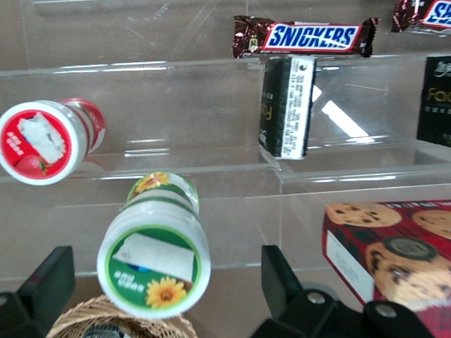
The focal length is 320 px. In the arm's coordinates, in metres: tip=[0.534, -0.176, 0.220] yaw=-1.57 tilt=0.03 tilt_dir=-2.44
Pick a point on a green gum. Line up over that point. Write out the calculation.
Green gum: pixel (155, 251)
Where the gripper would land: (168, 249)
Gap right in the image ≈ -0.006 m
Gap up in the image ≈ 0.003 m
Image right, in the arm's axes = (cos(yaw), sin(yaw)) = (cos(-1.57), sin(-1.57)) = (0.001, -1.000)
Image up, in the arm's axes = (-sin(yaw), cos(yaw)) = (1.000, 0.001)
Move = gap right × image right + gap up × image up = -0.006 × (0.001, -1.000) + 0.003 × (1.000, 0.001) = (0.003, 0.006) m
Goal = tip + move = (0.534, -0.176) + (0.003, 0.006) = (0.537, -0.170) m
Length of the move = √(0.003² + 0.006²) = 0.007 m
Lined up before moving (within 0.02 m)? 0.007 < 0.02, so yes
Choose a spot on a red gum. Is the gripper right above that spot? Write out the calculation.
Red gum: pixel (44, 139)
Where the gripper would land: (168, 249)
Gap right in the image ≈ -0.080 m
Gap up in the image ≈ 0.047 m
Image right, in the arm's axes = (cos(yaw), sin(yaw)) = (cos(-1.57), sin(-1.57)) = (0.001, -1.000)
Image up, in the arm's axes = (-sin(yaw), cos(yaw)) = (1.000, 0.001)
Move = gap right × image right + gap up × image up = -0.080 × (0.001, -1.000) + 0.047 × (1.000, 0.001) = (0.047, 0.080) m
Goal = tip + move = (0.534, -0.176) + (0.047, 0.080) = (0.581, -0.096) m
Length of the move = √(0.047² + 0.080²) = 0.093 m
Lined up (within 0.02 m)? 0.093 ≥ 0.02, so no
